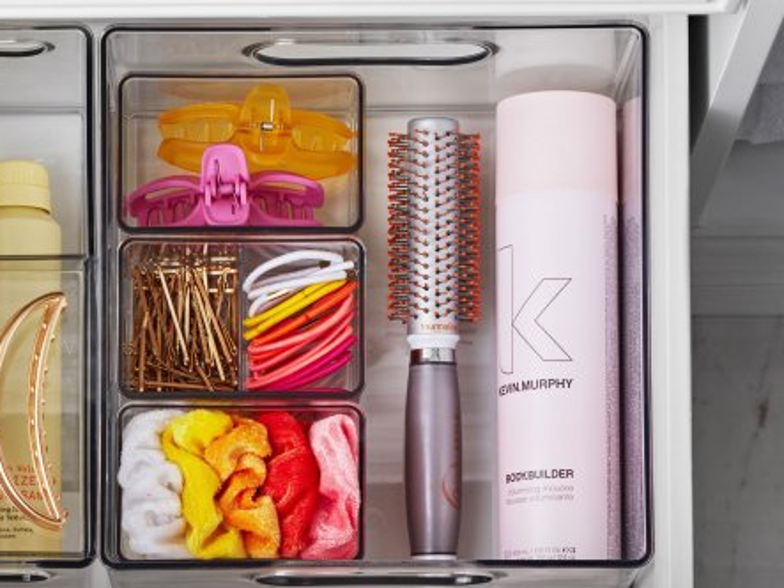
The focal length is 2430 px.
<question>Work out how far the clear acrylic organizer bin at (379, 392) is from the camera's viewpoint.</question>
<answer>131.3 cm</answer>
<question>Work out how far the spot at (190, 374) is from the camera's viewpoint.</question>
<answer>125.8 cm</answer>
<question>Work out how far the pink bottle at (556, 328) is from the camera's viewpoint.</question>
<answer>124.4 cm</answer>
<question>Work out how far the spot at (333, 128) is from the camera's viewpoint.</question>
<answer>128.6 cm</answer>
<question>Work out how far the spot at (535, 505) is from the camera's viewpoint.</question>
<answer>124.0 cm</answer>
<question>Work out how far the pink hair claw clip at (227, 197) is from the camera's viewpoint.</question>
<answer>126.3 cm</answer>
